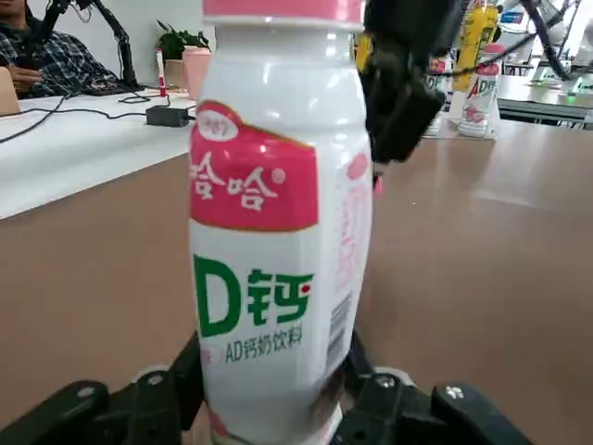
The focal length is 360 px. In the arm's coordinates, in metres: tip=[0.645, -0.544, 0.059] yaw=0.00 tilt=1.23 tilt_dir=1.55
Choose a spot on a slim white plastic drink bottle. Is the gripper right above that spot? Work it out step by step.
Slim white plastic drink bottle: at (281, 166)
Going straight down, the gripper lands at: (276, 431)
Offset right in the image ≈ 0.001 m
Offset up in the image ≈ -0.041 m (measured in the arm's xy plane; from this camera angle, the point appears above the landing spot)
Image right, in the arm's axes = (cos(yaw), sin(yaw)) = (cos(0.00), sin(0.00)) = (1.000, 0.000)
Image up, in the arm's axes = (-sin(yaw), cos(yaw)) = (0.000, 1.000)
Move = offset right × image right + offset up × image up = 0.001 × (1.000, 0.000) + (-0.041) × (0.000, 1.000) = (0.001, -0.041) m
Target = tip + move = (0.645, -0.544) + (0.001, -0.041) = (0.646, -0.585) m
Length of the move = √(0.001² + (-0.041)²) = 0.041 m
Lined up (within 0.02 m)? 0.041 ≥ 0.02, so no
